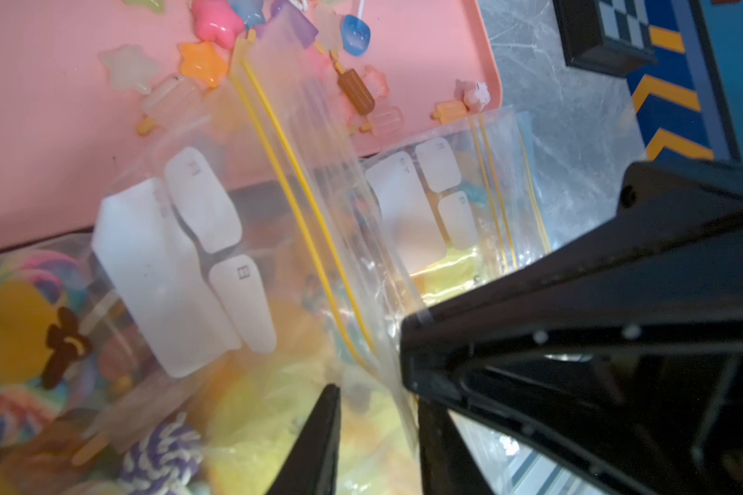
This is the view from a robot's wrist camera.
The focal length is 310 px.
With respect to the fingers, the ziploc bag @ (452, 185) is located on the right.
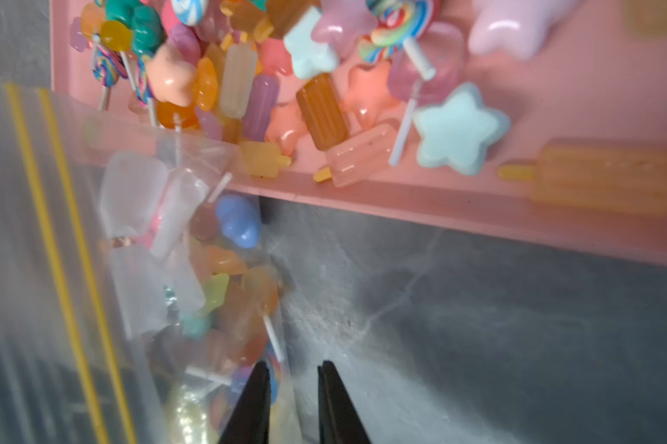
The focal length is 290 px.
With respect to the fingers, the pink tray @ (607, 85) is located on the right.
